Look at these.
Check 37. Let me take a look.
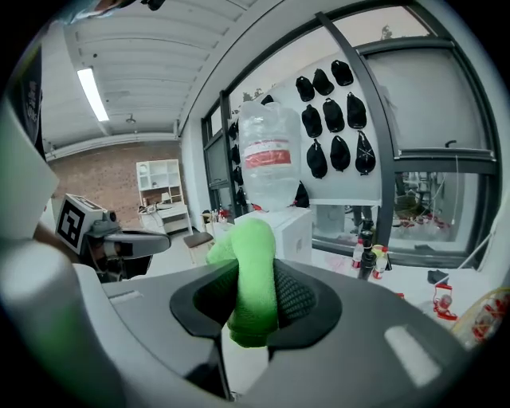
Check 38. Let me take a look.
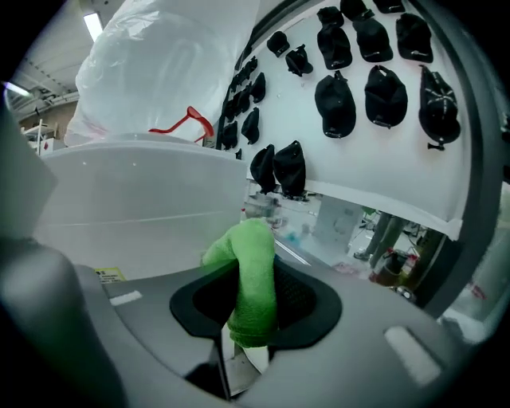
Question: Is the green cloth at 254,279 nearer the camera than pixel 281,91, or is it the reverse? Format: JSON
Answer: {"answer": "green cloth at 254,279"}

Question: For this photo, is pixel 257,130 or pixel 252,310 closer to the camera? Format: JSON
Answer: {"answer": "pixel 252,310"}

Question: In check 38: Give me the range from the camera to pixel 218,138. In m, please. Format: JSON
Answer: {"answer_m": 1.20}

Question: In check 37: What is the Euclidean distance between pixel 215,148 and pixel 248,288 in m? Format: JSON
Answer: {"answer_m": 2.24}

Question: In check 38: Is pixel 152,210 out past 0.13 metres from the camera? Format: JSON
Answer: {"answer": false}

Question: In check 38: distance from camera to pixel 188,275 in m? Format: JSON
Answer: {"answer_m": 0.06}

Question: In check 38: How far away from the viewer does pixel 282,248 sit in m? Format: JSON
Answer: {"answer_m": 0.65}

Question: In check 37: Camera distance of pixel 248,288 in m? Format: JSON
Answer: {"answer_m": 0.09}

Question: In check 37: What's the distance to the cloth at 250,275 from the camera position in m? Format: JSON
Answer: {"answer_m": 0.09}

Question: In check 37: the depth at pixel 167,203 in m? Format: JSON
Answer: {"answer_m": 2.57}

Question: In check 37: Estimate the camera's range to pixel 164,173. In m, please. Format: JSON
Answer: {"answer_m": 2.52}

